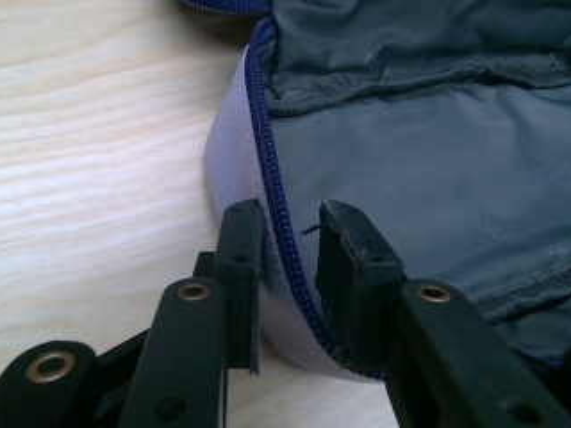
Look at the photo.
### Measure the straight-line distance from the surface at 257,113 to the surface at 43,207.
7.8 centimeters

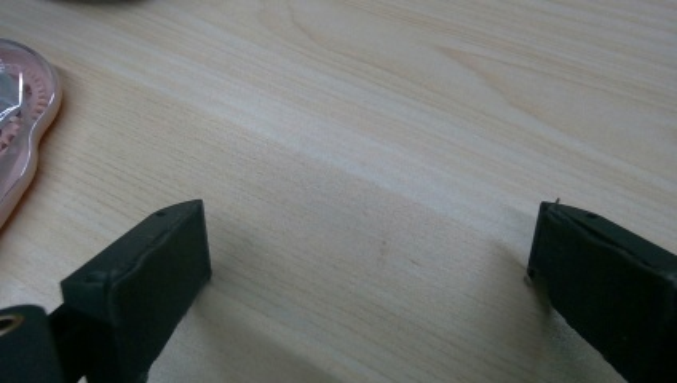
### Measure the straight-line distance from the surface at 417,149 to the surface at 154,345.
9.1 centimeters

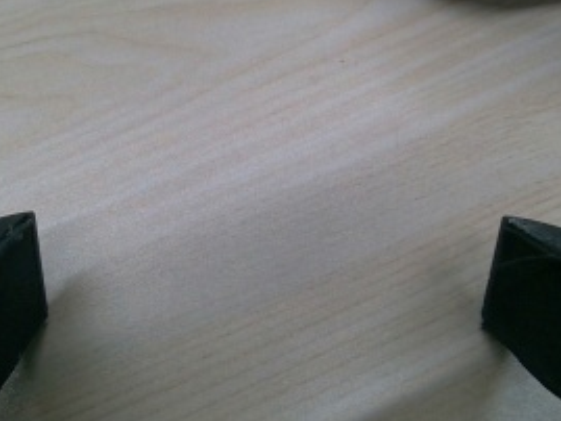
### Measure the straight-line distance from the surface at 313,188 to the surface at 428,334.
4.1 centimeters

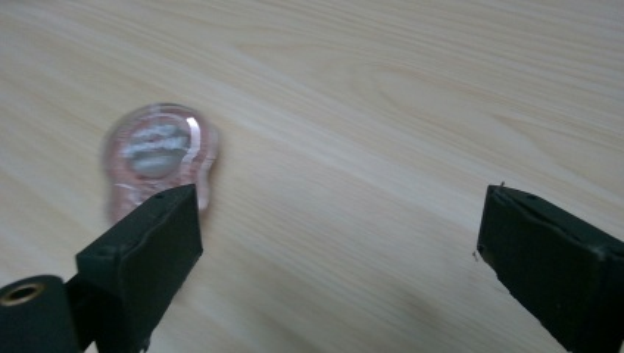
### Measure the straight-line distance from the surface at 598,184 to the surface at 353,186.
10.9 centimeters

